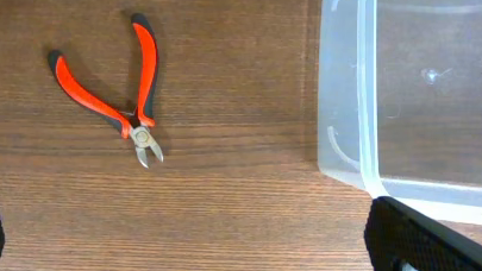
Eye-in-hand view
the orange pliers at (x=136, y=131) left or right of hand:
left
the container at (x=443, y=68) separation from fingertips:
11.1 inches
distance camera to the orange pliers at (x=136, y=131):
10.7 inches
